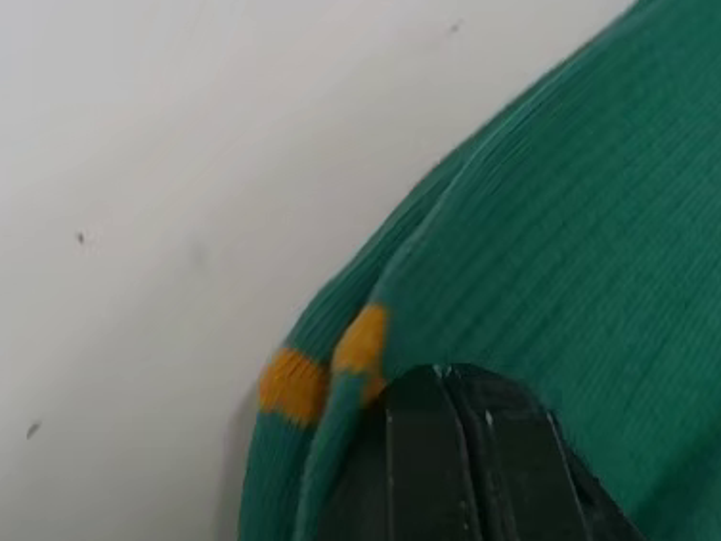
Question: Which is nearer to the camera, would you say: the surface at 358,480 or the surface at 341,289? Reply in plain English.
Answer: Of the surface at 358,480 and the surface at 341,289, nearest the camera position is the surface at 358,480.

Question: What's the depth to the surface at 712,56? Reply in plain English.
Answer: The z-distance from the camera to the surface at 712,56 is 13.3 centimetres.

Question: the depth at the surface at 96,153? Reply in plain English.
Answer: The distance between the lens and the surface at 96,153 is 12.8 centimetres.

